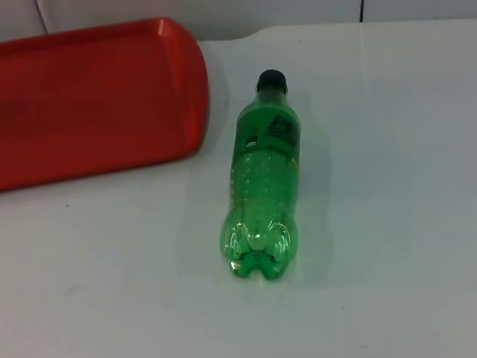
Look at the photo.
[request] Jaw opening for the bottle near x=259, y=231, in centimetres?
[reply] 5.8 cm
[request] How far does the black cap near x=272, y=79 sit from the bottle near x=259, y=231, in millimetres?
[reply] 212 mm
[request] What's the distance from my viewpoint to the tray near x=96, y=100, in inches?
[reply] 25.7 in
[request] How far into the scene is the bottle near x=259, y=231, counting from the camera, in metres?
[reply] 0.454 m
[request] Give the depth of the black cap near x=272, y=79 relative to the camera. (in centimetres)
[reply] 59.6 cm
